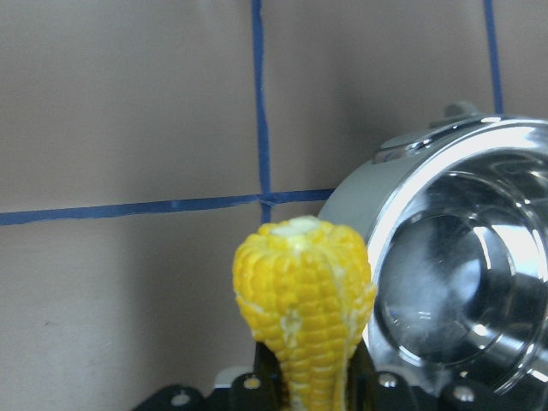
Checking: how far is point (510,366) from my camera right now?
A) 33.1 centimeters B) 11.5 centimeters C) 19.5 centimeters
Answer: A
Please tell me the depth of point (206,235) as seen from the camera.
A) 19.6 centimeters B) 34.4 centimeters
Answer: B
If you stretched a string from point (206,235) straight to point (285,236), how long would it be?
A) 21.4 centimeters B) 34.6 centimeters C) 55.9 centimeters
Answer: A
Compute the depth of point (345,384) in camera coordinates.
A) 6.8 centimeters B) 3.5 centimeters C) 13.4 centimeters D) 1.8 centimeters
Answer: C
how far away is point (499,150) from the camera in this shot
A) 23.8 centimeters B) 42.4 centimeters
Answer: A
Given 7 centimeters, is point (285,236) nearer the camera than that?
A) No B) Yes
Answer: A
